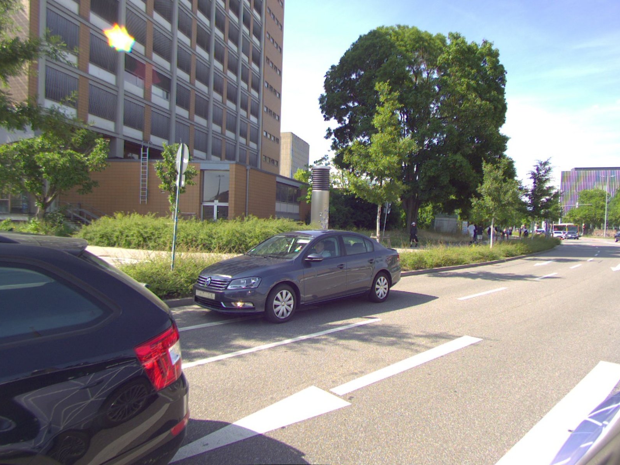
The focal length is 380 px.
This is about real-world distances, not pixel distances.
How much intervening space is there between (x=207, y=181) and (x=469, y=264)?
17.4 meters

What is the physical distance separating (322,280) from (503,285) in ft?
22.0

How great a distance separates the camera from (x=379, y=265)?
795 cm

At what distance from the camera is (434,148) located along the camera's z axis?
104 ft

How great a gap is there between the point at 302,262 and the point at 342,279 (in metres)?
0.99

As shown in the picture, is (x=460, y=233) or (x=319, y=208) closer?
(x=319, y=208)

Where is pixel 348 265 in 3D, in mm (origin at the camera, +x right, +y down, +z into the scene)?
(721, 594, 7284)

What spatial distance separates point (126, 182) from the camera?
26.0m

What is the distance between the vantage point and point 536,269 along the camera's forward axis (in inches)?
618

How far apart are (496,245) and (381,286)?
16028 mm

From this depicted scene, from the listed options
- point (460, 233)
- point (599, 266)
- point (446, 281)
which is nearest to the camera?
point (446, 281)

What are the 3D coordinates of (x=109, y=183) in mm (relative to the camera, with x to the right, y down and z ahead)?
(-14119, -3285, 26258)

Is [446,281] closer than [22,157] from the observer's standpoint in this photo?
Yes

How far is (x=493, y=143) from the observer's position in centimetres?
3132

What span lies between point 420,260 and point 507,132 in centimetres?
2346

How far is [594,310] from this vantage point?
7703mm

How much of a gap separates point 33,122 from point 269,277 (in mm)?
4554

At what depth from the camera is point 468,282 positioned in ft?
37.1

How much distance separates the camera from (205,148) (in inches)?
1686

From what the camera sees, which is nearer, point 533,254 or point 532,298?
point 532,298

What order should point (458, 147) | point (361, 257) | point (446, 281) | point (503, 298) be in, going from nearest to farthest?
point (361, 257), point (503, 298), point (446, 281), point (458, 147)

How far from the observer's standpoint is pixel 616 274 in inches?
559

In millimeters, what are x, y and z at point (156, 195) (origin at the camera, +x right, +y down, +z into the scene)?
(-10442, -2457, 25609)
